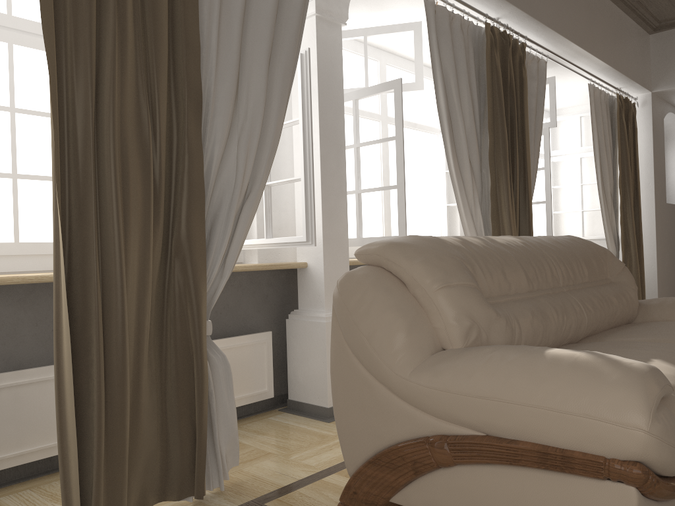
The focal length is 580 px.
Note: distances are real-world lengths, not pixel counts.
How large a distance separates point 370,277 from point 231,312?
4.28 feet

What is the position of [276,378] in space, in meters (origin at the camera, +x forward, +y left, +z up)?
(3.26, 0.34, -0.70)

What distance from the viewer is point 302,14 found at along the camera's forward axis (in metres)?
2.44

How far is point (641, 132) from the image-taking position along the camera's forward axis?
5713 millimetres

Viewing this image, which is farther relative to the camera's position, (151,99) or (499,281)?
(499,281)

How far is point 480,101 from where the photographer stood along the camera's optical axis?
358 centimetres

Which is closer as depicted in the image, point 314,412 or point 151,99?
point 151,99

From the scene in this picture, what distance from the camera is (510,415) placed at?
1485 mm

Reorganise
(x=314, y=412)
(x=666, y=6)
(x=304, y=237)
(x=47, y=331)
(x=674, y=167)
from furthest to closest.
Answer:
(x=674, y=167) > (x=666, y=6) > (x=314, y=412) > (x=304, y=237) > (x=47, y=331)

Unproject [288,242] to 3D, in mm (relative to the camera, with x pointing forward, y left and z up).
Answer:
(2814, 236, 49)

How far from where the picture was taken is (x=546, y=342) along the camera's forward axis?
2.12m

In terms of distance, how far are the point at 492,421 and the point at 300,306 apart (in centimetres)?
175

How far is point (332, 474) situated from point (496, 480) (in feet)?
2.83

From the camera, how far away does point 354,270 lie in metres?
2.00

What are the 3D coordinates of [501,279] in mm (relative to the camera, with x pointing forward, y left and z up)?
(2102, -591, -94)

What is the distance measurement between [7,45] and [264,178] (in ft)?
3.93

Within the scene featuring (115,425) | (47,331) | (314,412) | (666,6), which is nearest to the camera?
(115,425)

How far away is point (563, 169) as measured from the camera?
6.24 m

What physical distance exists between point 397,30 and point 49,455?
2.89m

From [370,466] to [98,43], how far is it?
1.53 m

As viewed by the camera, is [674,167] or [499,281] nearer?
[499,281]

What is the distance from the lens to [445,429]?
1.64 metres

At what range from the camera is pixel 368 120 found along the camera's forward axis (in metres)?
4.13
